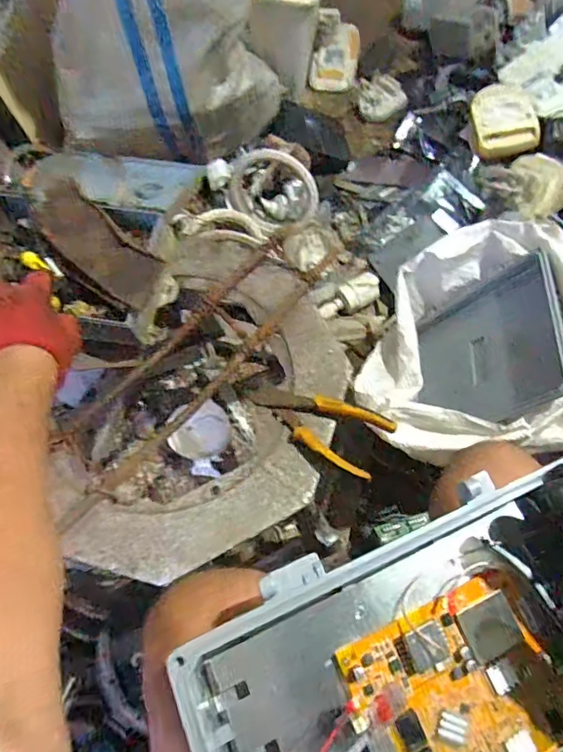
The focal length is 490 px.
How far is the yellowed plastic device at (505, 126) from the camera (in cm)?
99.2
